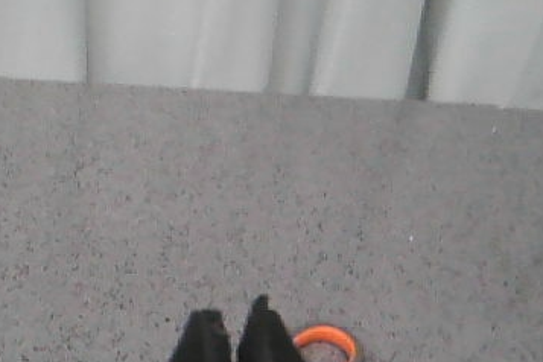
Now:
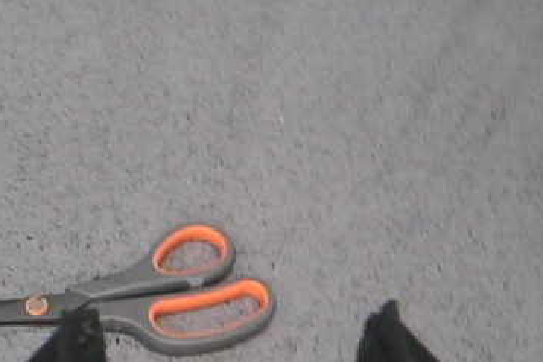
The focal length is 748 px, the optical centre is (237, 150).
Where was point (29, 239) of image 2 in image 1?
[167, 320]
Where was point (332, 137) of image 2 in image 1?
[462, 260]
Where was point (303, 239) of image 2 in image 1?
[432, 354]
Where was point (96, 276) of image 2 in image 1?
out of view
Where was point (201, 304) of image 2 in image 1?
out of view
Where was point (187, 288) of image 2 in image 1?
out of view
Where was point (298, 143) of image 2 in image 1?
[428, 262]
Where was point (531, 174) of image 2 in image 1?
out of view
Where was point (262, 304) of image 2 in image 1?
out of view
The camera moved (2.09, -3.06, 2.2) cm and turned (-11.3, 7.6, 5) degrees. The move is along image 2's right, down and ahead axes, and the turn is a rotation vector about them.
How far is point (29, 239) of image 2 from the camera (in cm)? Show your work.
In image 1: (167, 320)
Lens distortion: small
With the camera's turn undone = (167, 320) rotated by (11.3, -7.6, -5) degrees = (77, 181)
Shift in y = 181 - 239 = -58 px
Pixels from centre = 181 - 150 = 31 px
Depth = (focal length * move down - pixels from centre * move ahead) / shift = (748 * (-3.06) - 31 * 2.2) / (-58) = (-2288.88 - 68.2) / (-58) = -2357.08 / (-58) = 40.6 cm
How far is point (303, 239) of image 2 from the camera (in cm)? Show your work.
In image 1: (432, 354)
Lens distortion: small
With the camera's turn undone = (432, 354) rotated by (11.3, -7.6, -5) degrees = (334, 186)
Shift in y = 186 - 239 = -53 px
Pixels from centre = 186 - 150 = 36 px
Depth = (focal length * move down - pixels from centre * move ahead) / shift = (748 * (-3.06) - 36 * 2.2) / (-53) = (-2288.88 - 79.2) / (-53) = -2368.08 / (-53) = 44.7 cm
